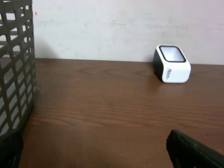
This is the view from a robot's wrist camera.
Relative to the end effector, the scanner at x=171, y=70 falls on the right.
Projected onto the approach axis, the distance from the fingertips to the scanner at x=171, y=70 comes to 36.0 cm.
